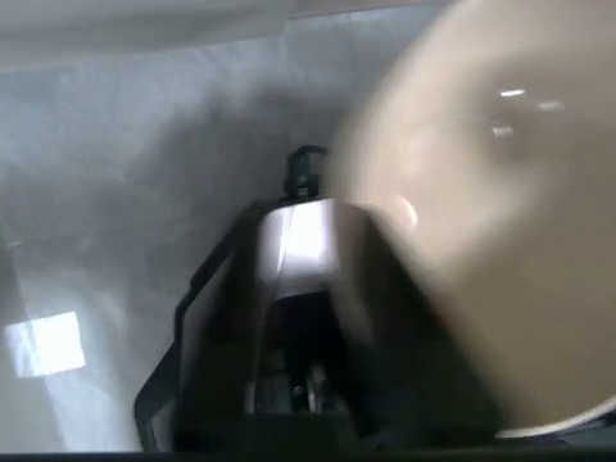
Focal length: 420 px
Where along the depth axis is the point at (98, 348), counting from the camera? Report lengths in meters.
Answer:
Around 0.645 m
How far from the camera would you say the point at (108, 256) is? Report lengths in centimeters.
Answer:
Around 60.1 cm
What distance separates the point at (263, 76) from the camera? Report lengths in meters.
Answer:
Around 0.583 m
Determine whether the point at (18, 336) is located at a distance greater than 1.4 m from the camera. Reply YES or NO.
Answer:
NO
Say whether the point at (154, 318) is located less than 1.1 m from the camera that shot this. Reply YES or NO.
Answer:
YES
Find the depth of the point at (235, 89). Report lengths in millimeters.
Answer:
Around 578 mm
